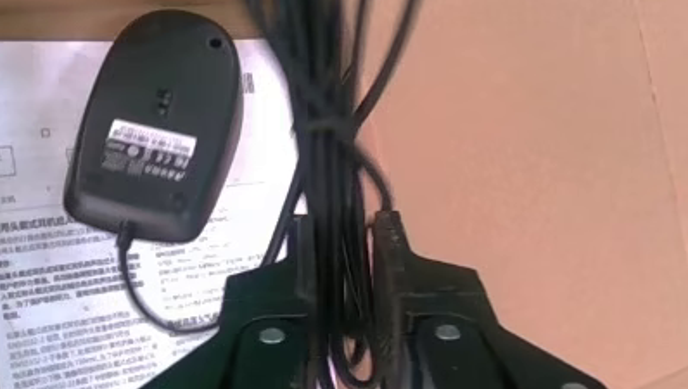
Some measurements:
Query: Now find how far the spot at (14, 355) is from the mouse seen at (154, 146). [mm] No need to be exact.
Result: 98
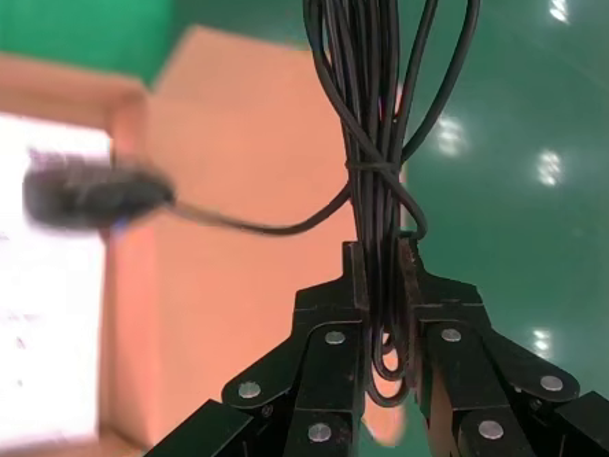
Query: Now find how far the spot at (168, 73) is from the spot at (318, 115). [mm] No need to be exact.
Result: 121
